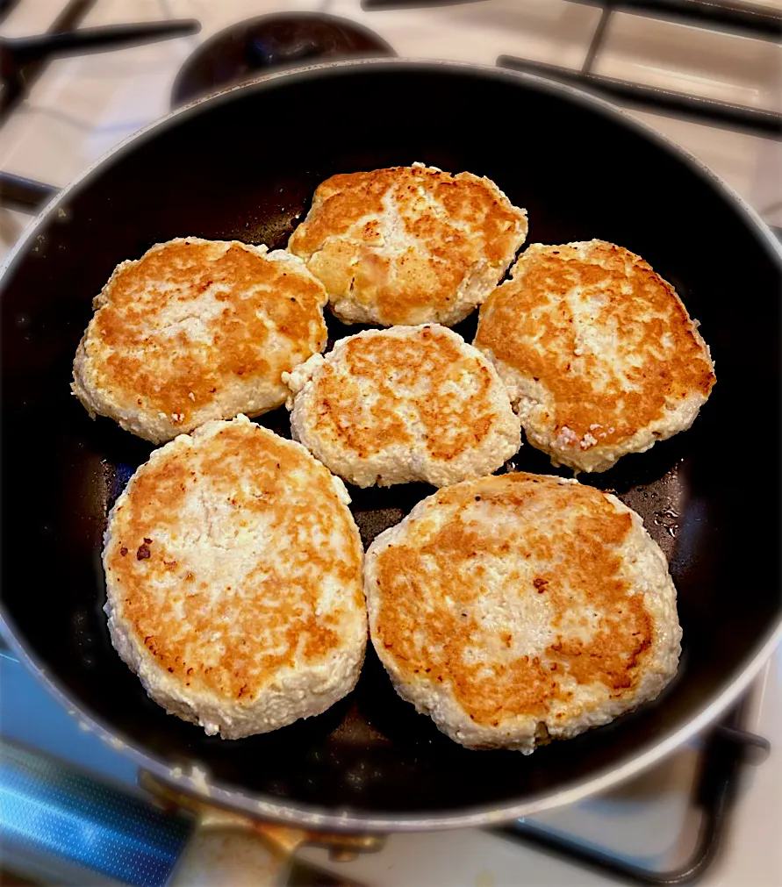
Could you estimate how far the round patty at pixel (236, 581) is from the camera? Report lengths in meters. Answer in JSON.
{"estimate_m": 0.373}

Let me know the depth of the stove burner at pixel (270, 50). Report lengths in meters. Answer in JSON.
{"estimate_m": 0.475}

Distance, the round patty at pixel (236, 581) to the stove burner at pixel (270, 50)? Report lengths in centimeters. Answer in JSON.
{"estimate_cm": 22.3}

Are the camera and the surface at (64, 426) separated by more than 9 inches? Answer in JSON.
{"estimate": true}

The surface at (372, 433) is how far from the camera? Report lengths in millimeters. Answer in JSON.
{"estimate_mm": 398}

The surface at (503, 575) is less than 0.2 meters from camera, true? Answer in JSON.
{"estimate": false}

